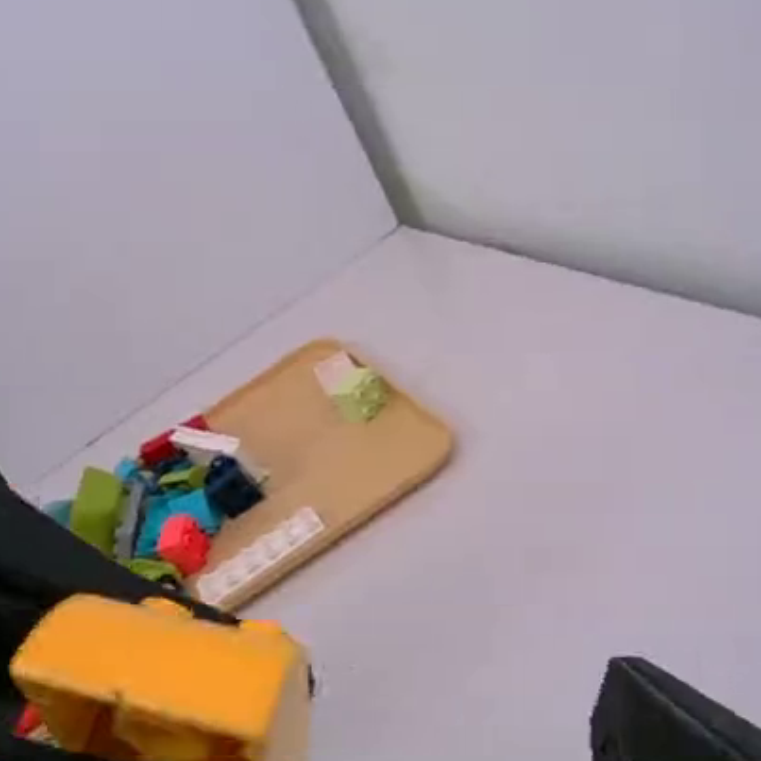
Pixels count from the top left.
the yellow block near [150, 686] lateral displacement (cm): left by 1.6
